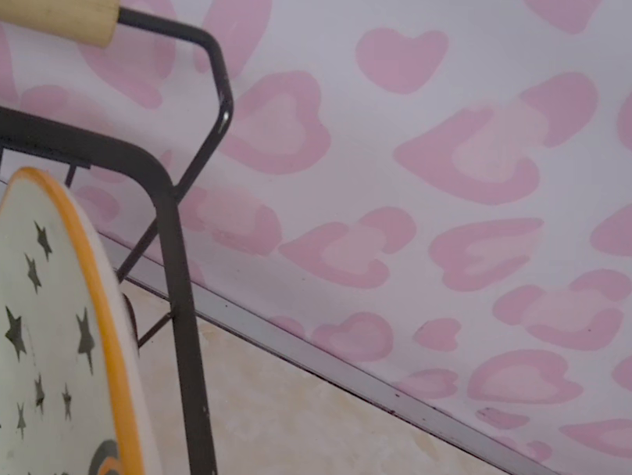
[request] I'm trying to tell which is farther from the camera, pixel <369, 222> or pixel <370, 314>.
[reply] pixel <370, 314>
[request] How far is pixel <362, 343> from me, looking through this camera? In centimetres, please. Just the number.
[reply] 42.5
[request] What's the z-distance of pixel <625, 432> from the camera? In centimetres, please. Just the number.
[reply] 46.7
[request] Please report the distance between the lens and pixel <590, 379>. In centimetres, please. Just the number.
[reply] 42.6
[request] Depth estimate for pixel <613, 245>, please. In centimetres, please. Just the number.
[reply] 34.3
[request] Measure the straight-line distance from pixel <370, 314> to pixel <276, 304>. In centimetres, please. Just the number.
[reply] 6.7
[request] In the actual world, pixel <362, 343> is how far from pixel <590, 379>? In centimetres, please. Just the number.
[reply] 15.3
